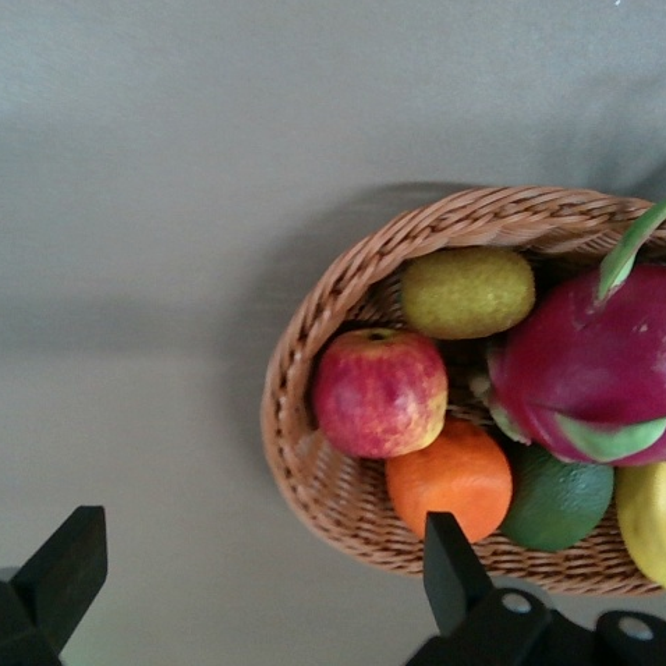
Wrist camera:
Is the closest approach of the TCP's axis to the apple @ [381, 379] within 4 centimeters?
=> nope
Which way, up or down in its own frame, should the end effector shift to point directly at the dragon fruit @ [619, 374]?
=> up
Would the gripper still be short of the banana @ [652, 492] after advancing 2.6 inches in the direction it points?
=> yep
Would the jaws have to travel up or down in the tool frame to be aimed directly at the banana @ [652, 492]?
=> down
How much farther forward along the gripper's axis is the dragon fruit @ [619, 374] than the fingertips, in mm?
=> 73 millimeters
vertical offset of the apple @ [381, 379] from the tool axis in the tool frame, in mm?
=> 33 millimeters up
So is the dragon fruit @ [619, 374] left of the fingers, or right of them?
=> right
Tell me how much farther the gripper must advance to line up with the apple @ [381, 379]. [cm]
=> 10.4 centimeters
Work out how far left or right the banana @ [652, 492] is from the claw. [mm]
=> 213 millimeters to the right
